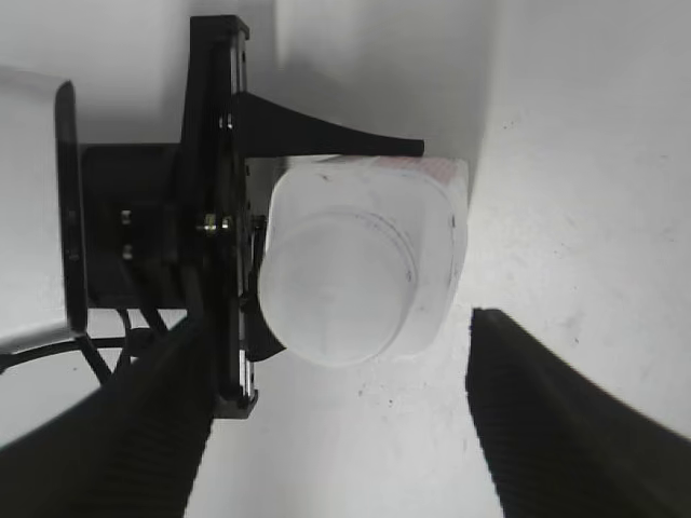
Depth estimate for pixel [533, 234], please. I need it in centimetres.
23.3cm

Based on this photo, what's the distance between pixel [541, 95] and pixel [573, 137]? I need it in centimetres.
2.2cm

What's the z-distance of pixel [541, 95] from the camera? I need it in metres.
0.219m

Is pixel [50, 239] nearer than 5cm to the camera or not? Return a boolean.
False

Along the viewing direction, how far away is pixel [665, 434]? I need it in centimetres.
7.3cm

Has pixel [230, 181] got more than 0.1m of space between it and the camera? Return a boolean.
True

